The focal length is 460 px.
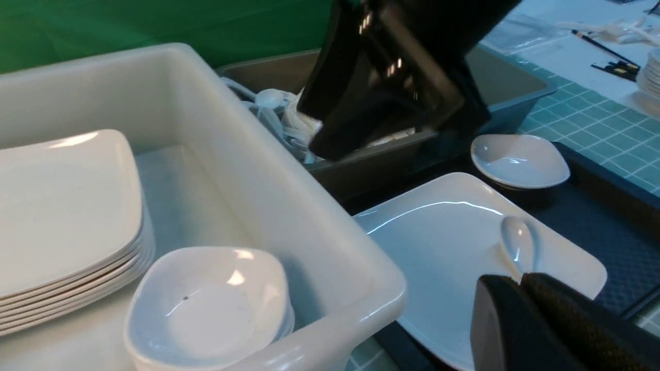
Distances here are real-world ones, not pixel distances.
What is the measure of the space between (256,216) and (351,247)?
0.632 ft

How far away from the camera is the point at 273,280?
41.6 centimetres

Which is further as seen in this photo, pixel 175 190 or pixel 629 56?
pixel 629 56

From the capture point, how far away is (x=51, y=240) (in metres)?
0.464

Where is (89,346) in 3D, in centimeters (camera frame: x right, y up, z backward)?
(-23.1, -14.8, -44.7)

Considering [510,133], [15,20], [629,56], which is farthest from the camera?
[629,56]

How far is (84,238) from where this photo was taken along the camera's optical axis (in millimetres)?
465

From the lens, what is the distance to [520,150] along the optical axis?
706 mm

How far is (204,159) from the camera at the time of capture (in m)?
0.655

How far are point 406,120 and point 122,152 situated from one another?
0.437 m

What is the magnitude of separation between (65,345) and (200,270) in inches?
6.19

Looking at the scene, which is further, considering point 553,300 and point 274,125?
point 274,125

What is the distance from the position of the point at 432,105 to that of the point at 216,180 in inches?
17.99

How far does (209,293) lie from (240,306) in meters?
0.032

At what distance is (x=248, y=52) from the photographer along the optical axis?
0.756 m

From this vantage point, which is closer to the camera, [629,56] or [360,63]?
[360,63]

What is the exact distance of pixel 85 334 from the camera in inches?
17.97

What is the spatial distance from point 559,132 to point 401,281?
581 millimetres

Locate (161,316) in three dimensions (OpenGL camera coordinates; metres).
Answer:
(-0.141, -0.104, -0.388)

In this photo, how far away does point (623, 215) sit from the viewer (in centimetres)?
62.1

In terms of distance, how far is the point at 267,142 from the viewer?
474 mm

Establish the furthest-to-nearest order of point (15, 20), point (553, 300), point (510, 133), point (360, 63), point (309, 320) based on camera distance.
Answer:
1. point (510, 133)
2. point (15, 20)
3. point (309, 320)
4. point (360, 63)
5. point (553, 300)

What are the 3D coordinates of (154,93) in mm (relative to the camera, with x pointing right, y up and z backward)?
(-247, 137, -652)
